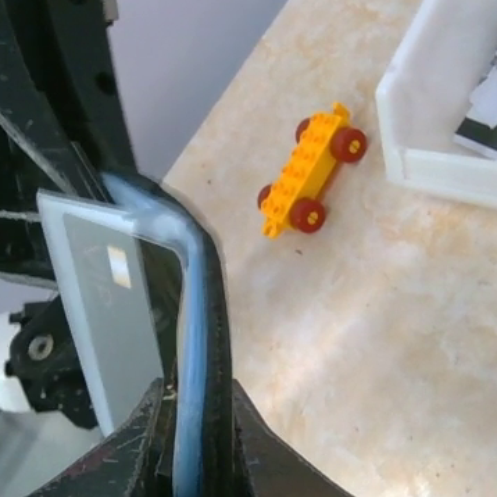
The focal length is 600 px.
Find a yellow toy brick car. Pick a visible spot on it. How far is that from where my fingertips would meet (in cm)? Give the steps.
Where the fingertips would meet: pixel (198, 389), depth: about 14.9 cm
Yellow toy brick car: pixel (329, 142), depth: about 47.3 cm
Ahead = object depth - fingertip depth = 47.3 - 14.9 = 32.4 cm
Right of the fingertips: about 9.5 cm
Down from the fingertips: about -15.0 cm
Straight-line distance = sqrt(ahead^2 + right^2 + down^2) = sqrt(32.4^2 + 9.5^2 + (-15.0)^2) = 36.9 cm
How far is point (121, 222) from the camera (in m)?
0.15
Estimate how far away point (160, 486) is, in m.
0.09
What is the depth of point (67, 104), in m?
0.20
